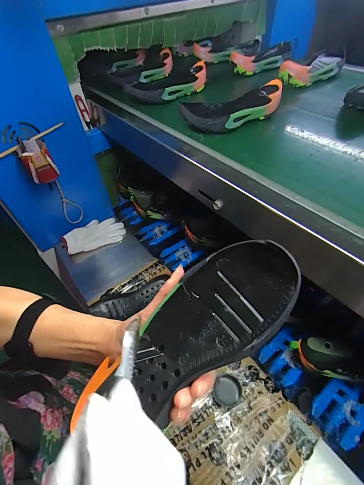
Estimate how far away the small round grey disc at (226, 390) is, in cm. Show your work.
Opposite edges: (226, 373), (226, 408)
Physical size: about 7.3 cm
Size in pixels = 408 - 373 = 35 px
Focal length: about 240 px
Depth = focal length * physical size / size in pixels = 240 * 7.3 / 35 = 50.1 cm
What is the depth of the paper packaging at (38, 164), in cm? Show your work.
Opposite edges: (26, 139), (48, 183)
Physical size: about 12.5 cm
Size in pixels = sqrt((48 - 26)^2 + (183 - 139)^2) = 49 px
Depth = focal length * physical size / size in pixels = 240 * 12.5 / 49 = 61.2 cm
